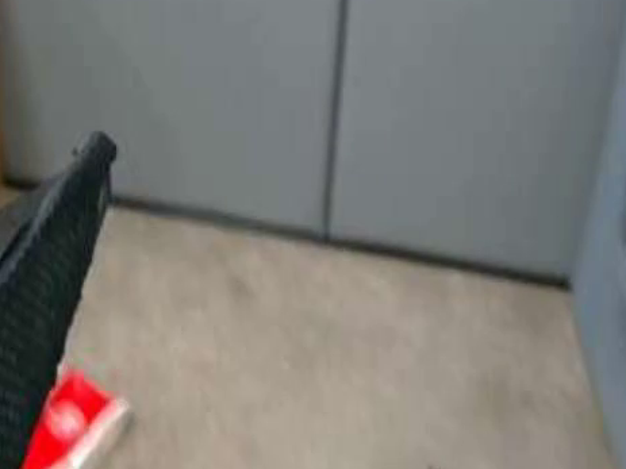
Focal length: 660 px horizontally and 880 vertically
The vector from the surface at (287, 160) to the surface at (533, 137) has a length of 38 cm.
From the surface at (613, 281) to the surface at (137, 261) it is 68 cm.
The distance from the surface at (522, 134) to the surface at (135, 91) is 60 cm.
The z-distance from the camera to the surface at (522, 134) is 98 cm.
The camera is separated from the surface at (533, 137) by 98 cm.
